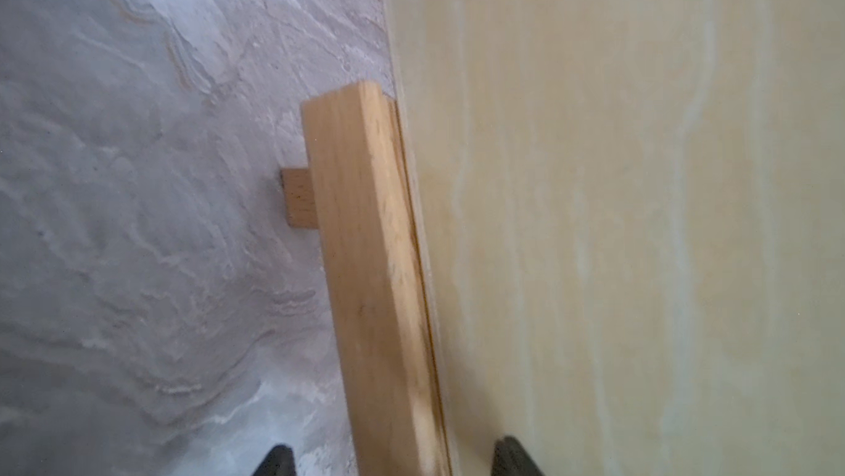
Q1. What offset, measured in the gripper's frame, separates the fingertips from the wooden strip at (297, 178)?
A1. Left by 32 mm / up by 40 mm / forward by 62 mm

